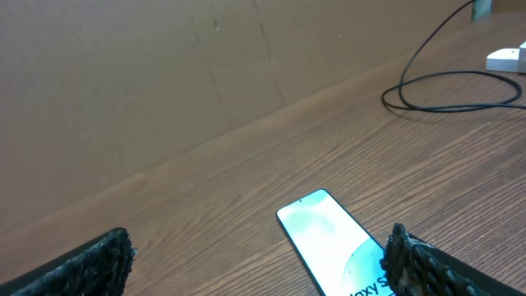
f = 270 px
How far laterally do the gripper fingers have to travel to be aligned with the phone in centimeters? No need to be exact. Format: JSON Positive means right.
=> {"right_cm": 8}
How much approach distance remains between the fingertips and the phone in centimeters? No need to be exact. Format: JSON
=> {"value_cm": 13}
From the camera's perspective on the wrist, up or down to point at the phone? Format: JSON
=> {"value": "down"}
